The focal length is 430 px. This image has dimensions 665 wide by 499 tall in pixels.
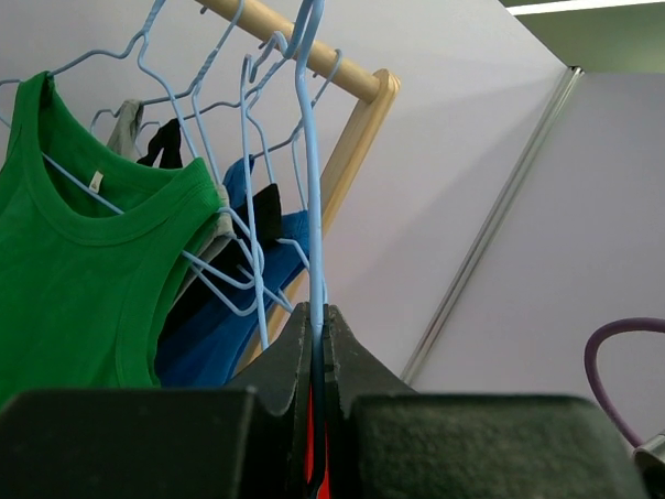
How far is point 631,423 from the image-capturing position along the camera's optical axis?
30.67 inches

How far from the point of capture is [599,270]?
0.897 meters

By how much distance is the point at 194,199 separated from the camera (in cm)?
31.3

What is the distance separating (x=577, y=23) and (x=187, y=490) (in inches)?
131.09

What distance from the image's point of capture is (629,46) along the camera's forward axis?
246.0cm

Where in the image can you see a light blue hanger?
(313,159)

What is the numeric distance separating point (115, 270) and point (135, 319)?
0.144 feet

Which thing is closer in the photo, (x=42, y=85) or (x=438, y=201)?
(x=42, y=85)

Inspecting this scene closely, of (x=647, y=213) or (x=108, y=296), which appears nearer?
(x=108, y=296)

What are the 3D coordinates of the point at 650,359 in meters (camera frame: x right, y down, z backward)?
(0.583, 0.202, -0.784)

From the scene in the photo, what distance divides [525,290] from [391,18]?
0.663 metres

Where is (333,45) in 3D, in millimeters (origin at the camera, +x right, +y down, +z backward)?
(1, -367, -773)

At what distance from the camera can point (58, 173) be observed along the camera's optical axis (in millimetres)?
401

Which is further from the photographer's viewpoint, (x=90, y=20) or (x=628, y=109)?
(x=628, y=109)

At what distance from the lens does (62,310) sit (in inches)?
14.00

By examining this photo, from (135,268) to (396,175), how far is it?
2.295 feet

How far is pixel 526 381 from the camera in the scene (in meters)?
0.944

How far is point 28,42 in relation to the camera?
573 mm
